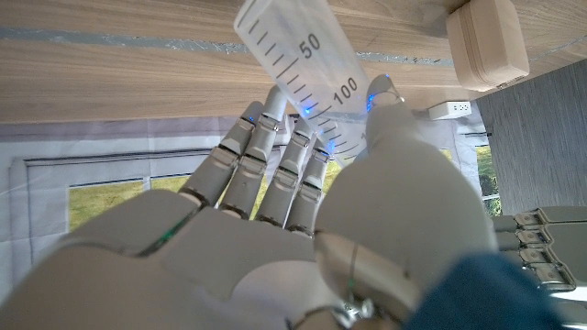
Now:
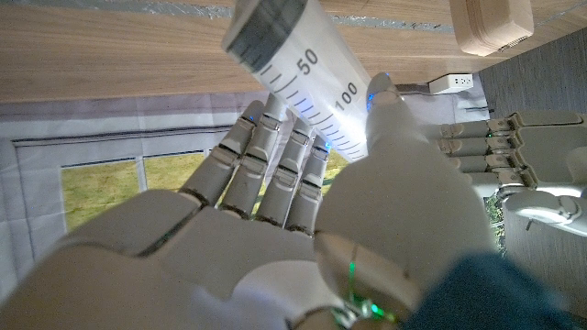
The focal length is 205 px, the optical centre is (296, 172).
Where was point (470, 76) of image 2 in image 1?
[468, 103]
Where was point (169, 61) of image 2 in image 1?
[183, 89]
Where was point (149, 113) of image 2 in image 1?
[159, 134]
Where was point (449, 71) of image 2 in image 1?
[448, 99]
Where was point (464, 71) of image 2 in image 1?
[462, 98]
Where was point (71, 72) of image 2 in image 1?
[90, 98]
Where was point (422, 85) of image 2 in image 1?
[422, 111]
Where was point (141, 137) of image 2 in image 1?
[150, 158]
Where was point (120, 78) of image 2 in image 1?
[135, 103]
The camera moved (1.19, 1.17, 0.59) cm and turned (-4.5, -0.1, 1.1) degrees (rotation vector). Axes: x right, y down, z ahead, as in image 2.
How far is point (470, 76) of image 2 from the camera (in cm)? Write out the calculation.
In image 1: (468, 103)
Lens distortion: small, but non-square pixels can throw off triangulation
Depth ≈ 74.5 cm
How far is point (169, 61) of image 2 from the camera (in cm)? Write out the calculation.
In image 1: (183, 89)
Lens distortion: small, but non-square pixels can throw off triangulation
Depth ≈ 34.0 cm
